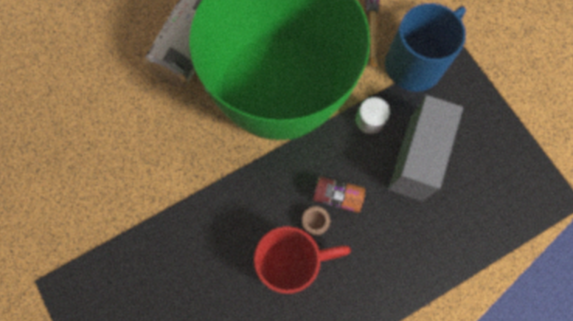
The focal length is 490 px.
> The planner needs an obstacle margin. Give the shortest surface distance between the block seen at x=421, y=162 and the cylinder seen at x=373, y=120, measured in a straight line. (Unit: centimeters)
3.3
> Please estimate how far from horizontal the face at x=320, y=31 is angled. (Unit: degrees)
77
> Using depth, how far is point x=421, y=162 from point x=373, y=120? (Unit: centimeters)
9.2
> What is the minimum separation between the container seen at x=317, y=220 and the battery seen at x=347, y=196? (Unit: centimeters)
0.8
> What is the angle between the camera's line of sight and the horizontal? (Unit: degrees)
73
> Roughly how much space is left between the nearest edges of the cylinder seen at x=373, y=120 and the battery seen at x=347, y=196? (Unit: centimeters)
8.3
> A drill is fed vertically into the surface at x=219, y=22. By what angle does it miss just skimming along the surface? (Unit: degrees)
10
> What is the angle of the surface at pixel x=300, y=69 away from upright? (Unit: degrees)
90
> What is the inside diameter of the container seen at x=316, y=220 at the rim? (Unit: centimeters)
2.5
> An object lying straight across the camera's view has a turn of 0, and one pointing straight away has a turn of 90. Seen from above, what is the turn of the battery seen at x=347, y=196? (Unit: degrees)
14
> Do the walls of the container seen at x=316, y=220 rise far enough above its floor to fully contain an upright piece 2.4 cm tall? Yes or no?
no
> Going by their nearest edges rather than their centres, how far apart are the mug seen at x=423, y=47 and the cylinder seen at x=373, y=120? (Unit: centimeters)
4.8
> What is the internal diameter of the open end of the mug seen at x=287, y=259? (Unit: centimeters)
7.0
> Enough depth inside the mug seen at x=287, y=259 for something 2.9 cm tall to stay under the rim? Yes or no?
yes
